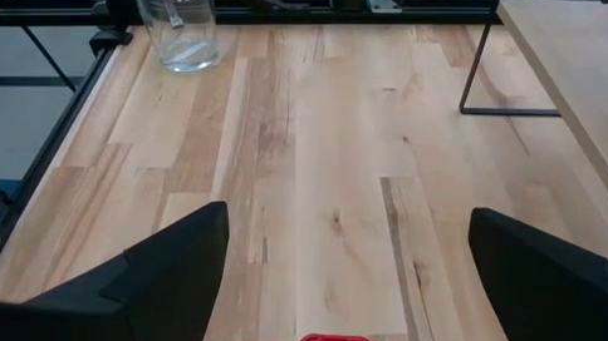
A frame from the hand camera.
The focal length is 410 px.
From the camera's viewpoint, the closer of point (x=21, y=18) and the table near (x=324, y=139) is the table near (x=324, y=139).
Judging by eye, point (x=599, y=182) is 43.6 centimeters from the camera.
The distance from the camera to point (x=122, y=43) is 61.9 centimeters.
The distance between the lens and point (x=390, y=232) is 39.5 centimeters.
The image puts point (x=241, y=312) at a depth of 34.4 centimeters.
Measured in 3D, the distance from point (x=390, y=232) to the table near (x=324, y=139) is 14.1 centimeters.
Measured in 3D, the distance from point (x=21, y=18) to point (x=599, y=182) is 85.3 centimeters.
